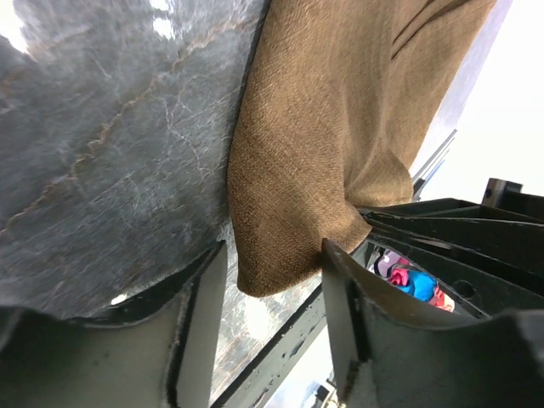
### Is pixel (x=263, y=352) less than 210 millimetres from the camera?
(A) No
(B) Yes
A

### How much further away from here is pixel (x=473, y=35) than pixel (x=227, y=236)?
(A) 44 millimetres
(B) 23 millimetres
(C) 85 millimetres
C

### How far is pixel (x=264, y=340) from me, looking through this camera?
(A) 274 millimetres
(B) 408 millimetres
A

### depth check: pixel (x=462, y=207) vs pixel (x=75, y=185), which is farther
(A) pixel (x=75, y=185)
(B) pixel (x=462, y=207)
B

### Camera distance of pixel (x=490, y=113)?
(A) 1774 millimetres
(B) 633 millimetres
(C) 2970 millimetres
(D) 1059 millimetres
B

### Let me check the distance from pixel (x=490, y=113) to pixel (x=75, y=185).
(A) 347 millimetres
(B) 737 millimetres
B

